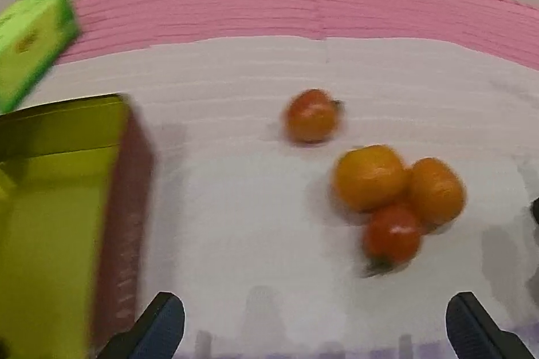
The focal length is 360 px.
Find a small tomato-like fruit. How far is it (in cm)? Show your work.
Position in the image: (370, 177)
Endpoints: (335, 191), (402, 162)
Size in pixels = √((402 − 335)² + (191 − 162)²) = 73 px
True size ≈ 3.6 cm
Distance = focal length × true size ÷ size in pixels = 360 × 3.6 ÷ 73 = 17.8 cm
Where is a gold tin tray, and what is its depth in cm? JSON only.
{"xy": [26, 244], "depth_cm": 16.7}
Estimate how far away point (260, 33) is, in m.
0.277
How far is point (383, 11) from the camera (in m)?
0.307
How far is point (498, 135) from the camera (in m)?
0.230
